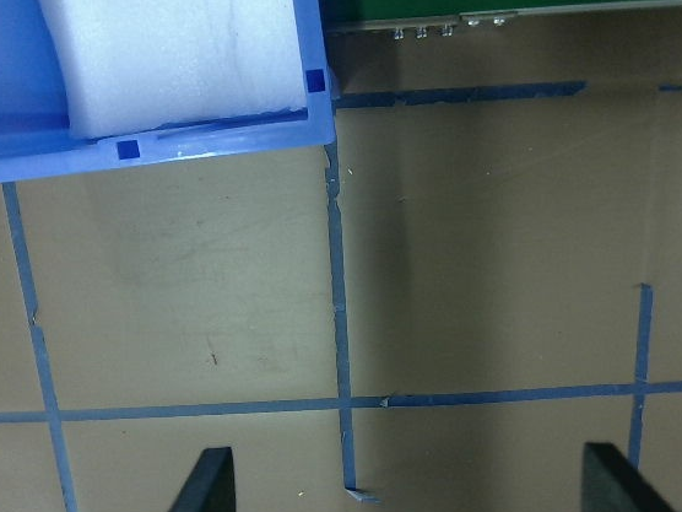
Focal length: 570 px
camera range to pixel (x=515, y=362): 45.2 centimeters.
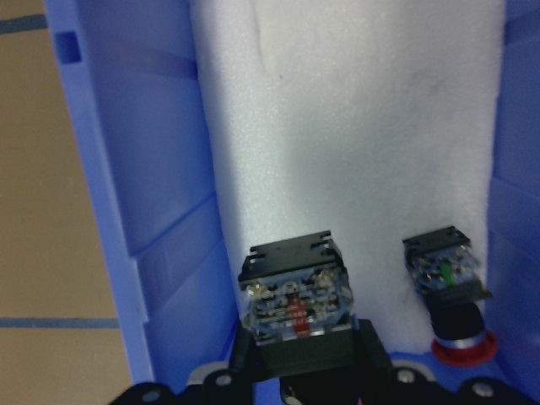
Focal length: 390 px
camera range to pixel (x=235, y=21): 22.3 centimeters.
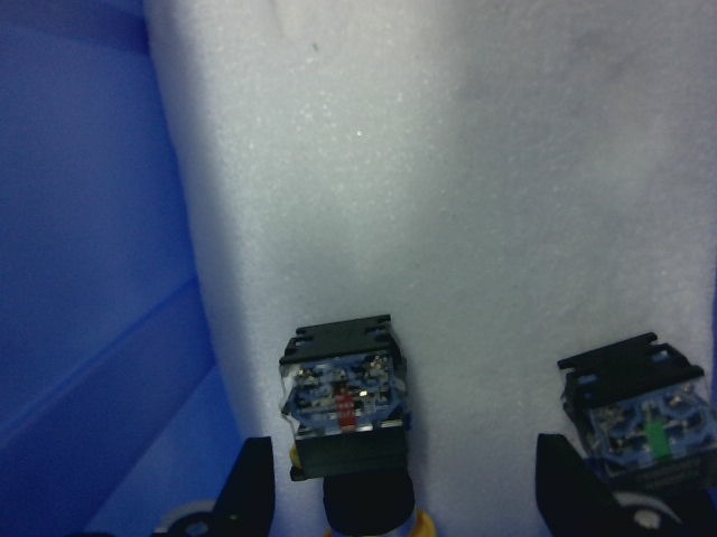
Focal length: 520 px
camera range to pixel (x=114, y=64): 16.2 centimeters.
